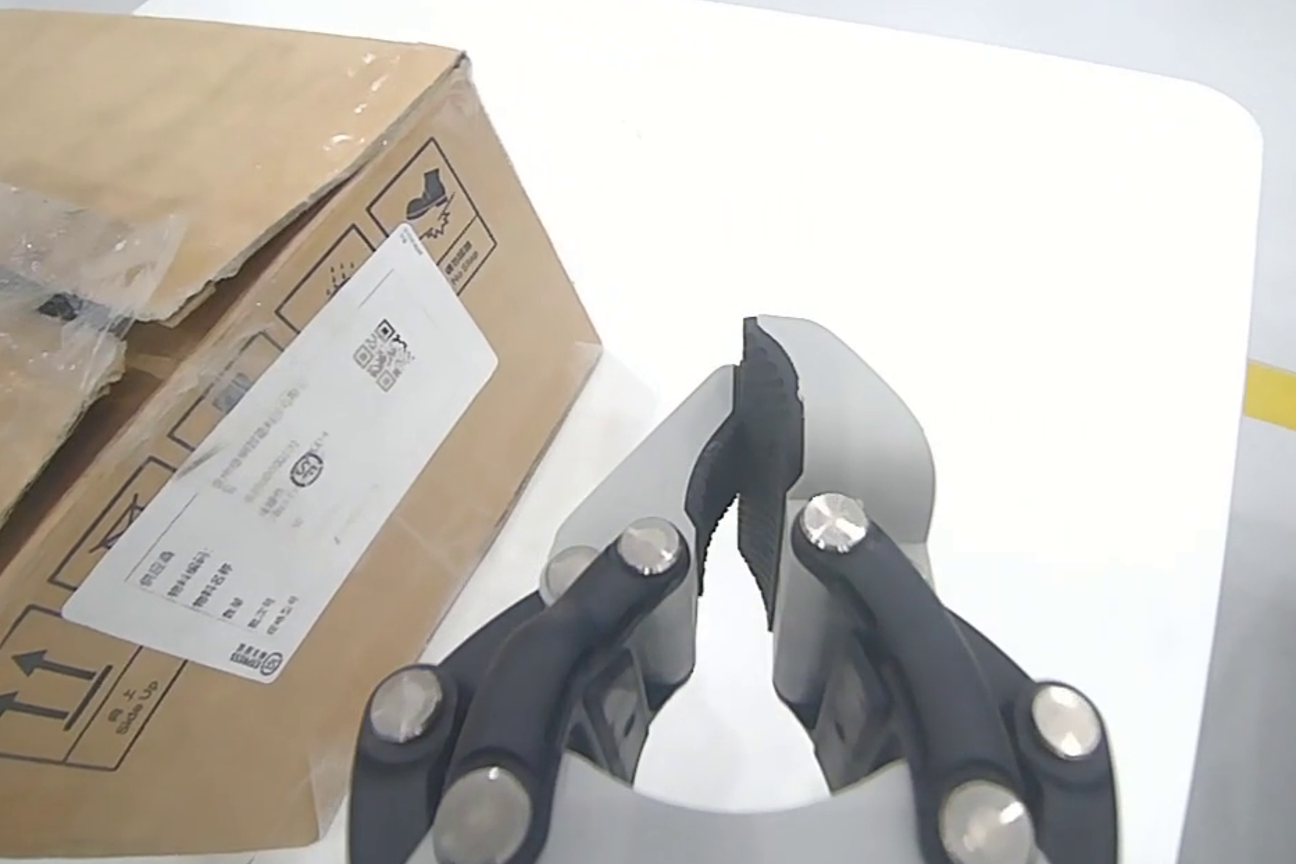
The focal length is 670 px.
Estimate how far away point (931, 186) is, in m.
0.378
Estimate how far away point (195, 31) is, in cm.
24.2
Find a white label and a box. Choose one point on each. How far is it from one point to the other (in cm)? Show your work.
White label: at (235, 561), depth ≈ 17.6 cm
Box: at (241, 332), depth ≈ 16.3 cm
Offset across the image ≈ 6.2 cm
Depth offset = 17.6 − 16.3 = 1.3 cm
Straight-line distance = √(offset across the image² + depth offset²) = √(6.2² + 1.3²) = 6.3 cm
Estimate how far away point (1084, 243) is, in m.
0.344
